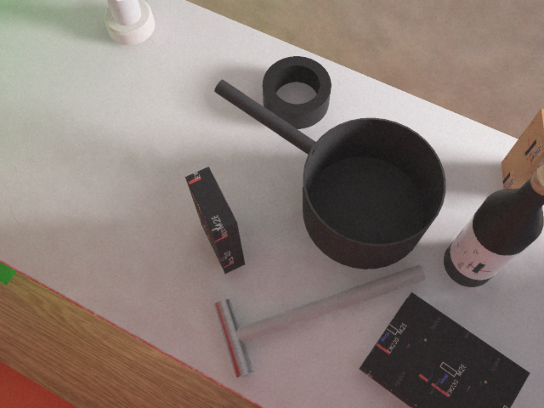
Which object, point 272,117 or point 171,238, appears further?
point 171,238

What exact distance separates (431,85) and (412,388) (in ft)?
2.662

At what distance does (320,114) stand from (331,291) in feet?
0.968

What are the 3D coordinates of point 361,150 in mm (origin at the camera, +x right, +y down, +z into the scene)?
(144, -87, 952)

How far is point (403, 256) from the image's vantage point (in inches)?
35.01

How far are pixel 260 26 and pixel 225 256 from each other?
0.867 metres

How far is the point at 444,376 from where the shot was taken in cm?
80.4

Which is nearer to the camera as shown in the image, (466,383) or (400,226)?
(466,383)

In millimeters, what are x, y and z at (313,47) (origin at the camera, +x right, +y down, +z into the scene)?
(103, -393, 1485)

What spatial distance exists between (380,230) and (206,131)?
13.14 inches

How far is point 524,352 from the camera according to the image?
84.8 cm

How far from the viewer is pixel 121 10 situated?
101.2 cm

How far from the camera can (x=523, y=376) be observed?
0.802 metres

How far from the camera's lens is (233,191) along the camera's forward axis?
0.955 m

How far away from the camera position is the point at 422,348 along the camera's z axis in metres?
0.820

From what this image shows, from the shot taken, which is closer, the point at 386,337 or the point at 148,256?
the point at 386,337

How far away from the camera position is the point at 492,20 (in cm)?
114.1
